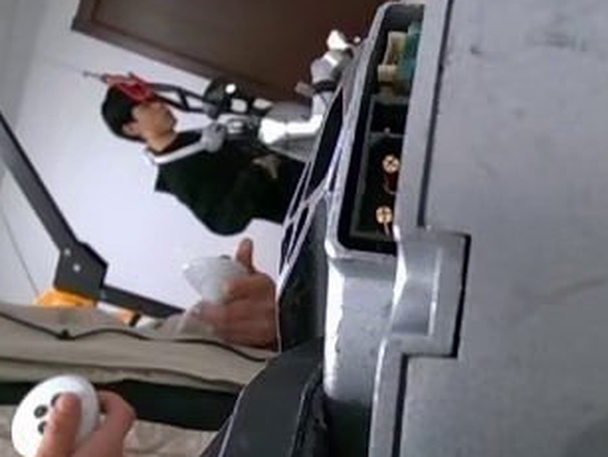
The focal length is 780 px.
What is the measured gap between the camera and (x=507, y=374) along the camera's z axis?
0.060 m

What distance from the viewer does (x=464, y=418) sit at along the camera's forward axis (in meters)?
0.060

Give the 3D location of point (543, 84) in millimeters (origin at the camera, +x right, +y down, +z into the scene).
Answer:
(20, -12, 65)

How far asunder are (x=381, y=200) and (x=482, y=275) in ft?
0.065

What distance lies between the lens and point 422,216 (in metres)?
0.063

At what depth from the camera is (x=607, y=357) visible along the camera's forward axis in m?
0.058

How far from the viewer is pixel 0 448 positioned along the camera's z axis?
61.8 centimetres

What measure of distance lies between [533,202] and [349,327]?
0.074ft

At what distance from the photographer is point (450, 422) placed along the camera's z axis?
0.199ft

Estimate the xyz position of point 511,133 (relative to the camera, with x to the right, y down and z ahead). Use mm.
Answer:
(17, -8, 63)

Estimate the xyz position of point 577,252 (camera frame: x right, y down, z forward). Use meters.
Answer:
(0.022, 0.002, 0.060)

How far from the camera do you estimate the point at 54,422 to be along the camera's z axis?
53.1cm

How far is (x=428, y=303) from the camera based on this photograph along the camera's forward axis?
0.062 metres

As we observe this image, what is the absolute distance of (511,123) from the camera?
0.209 ft
